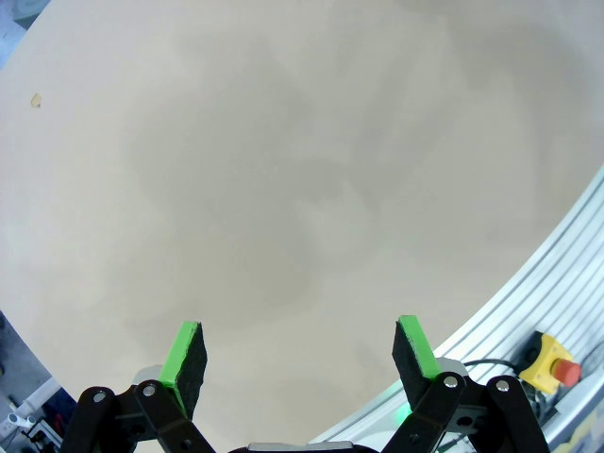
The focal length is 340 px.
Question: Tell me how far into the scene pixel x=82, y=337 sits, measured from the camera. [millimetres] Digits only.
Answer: 325

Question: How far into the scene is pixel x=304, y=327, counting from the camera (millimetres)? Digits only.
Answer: 313

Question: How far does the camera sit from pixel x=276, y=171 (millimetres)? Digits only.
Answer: 292

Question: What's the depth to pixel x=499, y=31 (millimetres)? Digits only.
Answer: 263

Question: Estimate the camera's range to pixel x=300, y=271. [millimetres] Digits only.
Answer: 305

